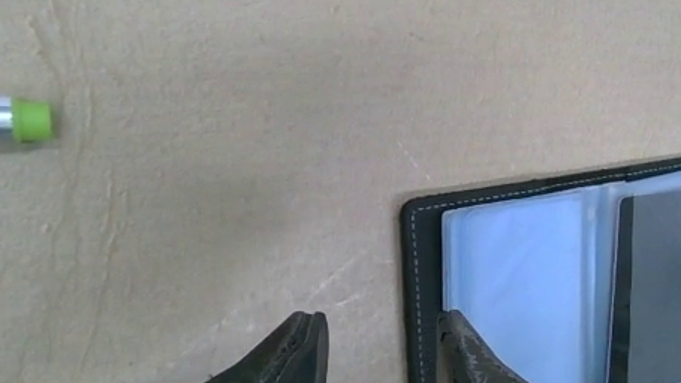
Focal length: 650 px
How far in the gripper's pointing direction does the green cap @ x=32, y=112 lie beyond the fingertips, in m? 0.034 meters
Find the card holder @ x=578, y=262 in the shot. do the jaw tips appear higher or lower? Lower
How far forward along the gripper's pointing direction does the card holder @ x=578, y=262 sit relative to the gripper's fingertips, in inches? 2.6 inches
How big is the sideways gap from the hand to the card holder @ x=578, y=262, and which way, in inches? 2.7 inches right
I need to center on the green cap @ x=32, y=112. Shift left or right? Left
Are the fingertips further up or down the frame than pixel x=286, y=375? Up
